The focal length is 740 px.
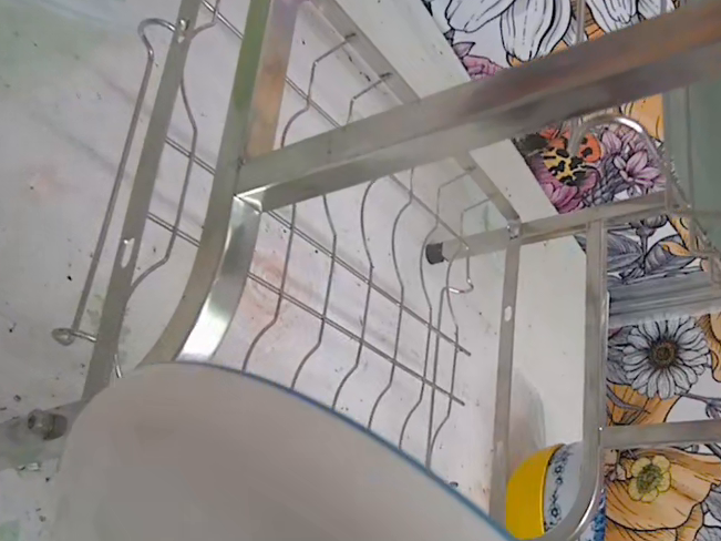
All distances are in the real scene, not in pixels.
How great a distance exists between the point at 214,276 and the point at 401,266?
0.36m

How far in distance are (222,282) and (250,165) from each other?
3.5cm

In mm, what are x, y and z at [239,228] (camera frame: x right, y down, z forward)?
(-35, -11, 246)

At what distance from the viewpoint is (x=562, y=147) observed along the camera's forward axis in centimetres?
83.7

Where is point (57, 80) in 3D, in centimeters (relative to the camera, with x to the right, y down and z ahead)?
(-13.3, -7.8, 39.0)

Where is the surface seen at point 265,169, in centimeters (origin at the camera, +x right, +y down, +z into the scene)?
(-2.6, -2.7, 24.2)

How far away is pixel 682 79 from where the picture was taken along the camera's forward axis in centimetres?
16.5

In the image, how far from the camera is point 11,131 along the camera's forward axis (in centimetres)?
36.8

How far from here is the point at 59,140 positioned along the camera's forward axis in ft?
1.26

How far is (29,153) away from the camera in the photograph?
37.3 centimetres

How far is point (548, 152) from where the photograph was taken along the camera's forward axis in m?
0.85

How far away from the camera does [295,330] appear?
48.2cm

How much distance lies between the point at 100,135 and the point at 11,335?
104 millimetres

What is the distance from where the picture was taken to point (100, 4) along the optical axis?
419 millimetres

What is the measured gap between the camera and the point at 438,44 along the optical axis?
0.70m
